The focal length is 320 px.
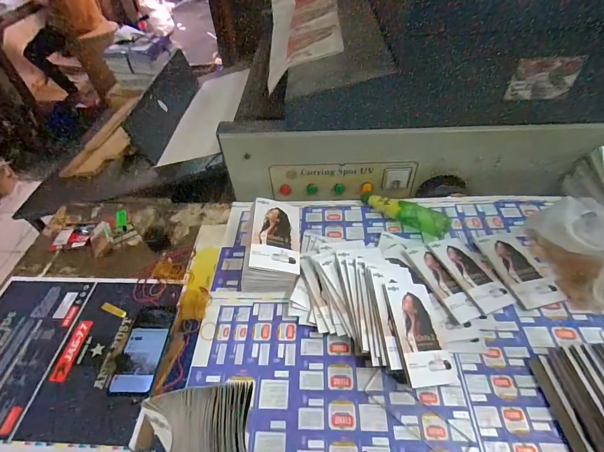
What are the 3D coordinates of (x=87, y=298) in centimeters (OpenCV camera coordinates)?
(-46.6, 15.7, 70.4)

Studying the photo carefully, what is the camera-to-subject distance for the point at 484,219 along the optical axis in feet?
2.618

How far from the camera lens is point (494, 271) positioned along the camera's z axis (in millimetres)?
687

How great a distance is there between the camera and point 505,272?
681 mm

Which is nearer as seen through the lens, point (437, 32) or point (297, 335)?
point (297, 335)

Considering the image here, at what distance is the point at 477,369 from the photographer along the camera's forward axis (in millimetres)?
569

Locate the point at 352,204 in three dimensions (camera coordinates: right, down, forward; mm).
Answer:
(136, -57, 870)

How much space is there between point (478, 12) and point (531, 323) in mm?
656

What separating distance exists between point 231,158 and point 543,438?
2.716 feet

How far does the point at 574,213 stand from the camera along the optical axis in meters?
0.537

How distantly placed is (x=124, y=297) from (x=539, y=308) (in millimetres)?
850

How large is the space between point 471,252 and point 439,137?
294mm

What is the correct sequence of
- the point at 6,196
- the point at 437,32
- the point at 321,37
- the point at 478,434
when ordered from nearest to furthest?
the point at 478,434
the point at 437,32
the point at 321,37
the point at 6,196

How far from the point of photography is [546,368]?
54.9 centimetres

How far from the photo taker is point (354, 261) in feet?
2.140

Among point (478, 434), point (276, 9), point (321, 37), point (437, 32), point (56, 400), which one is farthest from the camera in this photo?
point (276, 9)

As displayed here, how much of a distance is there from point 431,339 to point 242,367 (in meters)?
0.340

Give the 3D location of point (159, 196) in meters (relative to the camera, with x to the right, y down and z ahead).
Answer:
(-0.454, -0.093, 1.033)

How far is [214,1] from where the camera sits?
163.1 centimetres

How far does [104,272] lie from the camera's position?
0.779m

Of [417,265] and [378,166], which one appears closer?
[417,265]

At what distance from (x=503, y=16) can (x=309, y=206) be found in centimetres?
58.7

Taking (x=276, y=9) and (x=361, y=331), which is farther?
(x=276, y=9)
